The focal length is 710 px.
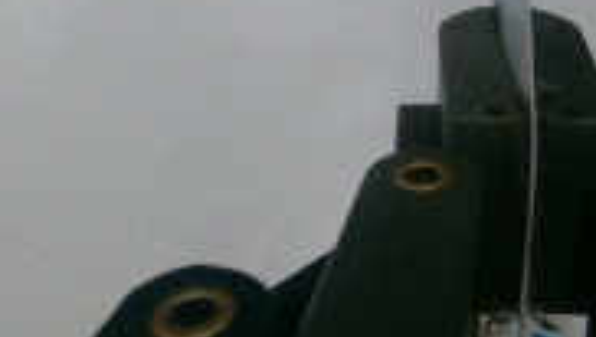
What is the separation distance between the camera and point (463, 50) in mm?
107

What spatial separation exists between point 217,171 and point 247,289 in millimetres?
178

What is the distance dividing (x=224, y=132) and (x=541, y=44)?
0.15m

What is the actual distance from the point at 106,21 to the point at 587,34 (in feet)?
0.59

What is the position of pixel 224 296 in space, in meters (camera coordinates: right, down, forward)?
(-0.006, 0.011, 0.068)

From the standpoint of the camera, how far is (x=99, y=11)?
10.25 inches

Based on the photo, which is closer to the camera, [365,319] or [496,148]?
[365,319]

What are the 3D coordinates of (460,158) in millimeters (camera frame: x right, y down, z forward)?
(19, -1, 82)

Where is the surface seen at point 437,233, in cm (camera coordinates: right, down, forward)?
(1.4, 0.6, 7.0)

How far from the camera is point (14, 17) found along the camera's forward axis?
25.9 cm

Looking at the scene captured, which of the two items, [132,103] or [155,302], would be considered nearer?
[155,302]

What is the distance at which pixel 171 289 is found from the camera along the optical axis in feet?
0.23

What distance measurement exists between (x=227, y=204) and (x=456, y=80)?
153 mm

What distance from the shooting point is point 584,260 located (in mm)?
84

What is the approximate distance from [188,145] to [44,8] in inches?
2.76

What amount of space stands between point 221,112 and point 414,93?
6.7 cm

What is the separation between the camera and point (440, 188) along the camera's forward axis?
0.08m

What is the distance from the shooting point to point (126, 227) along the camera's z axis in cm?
23.8

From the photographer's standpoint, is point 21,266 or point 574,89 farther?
point 21,266

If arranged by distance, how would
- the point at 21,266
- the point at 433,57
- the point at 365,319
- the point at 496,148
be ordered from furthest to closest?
the point at 433,57 > the point at 21,266 > the point at 496,148 > the point at 365,319

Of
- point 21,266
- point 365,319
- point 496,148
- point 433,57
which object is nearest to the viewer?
point 365,319

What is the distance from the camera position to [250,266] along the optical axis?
23.5 centimetres

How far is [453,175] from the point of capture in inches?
3.10
